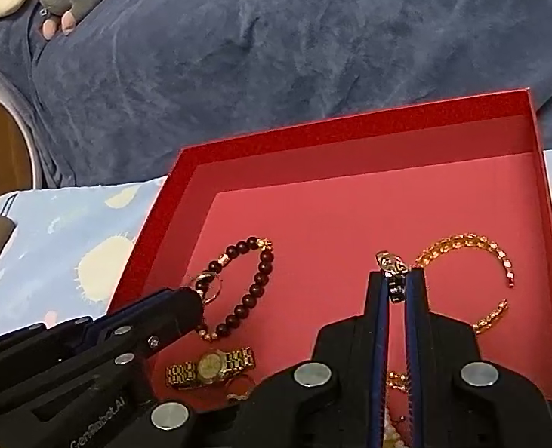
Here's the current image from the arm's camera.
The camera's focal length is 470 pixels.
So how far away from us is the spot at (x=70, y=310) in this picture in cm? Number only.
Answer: 36.1
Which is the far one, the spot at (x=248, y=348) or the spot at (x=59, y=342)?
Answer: spot at (x=248, y=348)
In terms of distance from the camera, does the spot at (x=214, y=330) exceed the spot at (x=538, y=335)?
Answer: Yes.
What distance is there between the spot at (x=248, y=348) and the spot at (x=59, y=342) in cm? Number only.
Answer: 11.4
